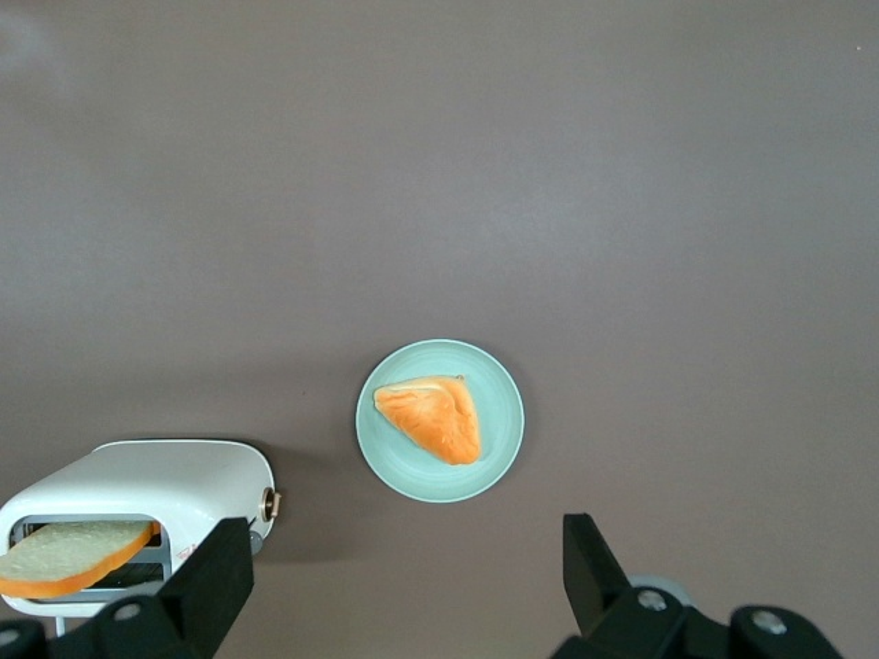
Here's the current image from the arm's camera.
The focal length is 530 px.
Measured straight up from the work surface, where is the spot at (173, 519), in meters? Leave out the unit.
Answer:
0.163
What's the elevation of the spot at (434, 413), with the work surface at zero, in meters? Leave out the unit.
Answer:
0.049
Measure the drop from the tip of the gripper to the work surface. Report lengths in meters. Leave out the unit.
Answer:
0.494
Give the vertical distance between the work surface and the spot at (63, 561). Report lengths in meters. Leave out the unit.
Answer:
0.201
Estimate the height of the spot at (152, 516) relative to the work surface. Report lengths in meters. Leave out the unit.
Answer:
0.164
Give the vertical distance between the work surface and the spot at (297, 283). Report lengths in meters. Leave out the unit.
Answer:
0.000
